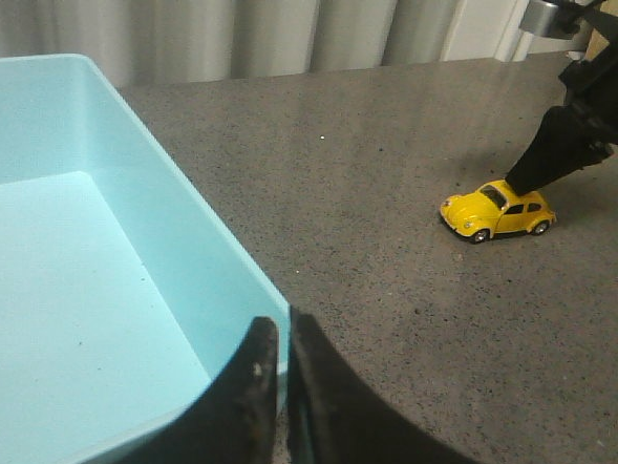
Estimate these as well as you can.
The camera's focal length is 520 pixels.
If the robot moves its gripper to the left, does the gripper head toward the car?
No
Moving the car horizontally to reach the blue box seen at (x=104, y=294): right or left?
Left
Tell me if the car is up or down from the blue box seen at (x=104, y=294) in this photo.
Up
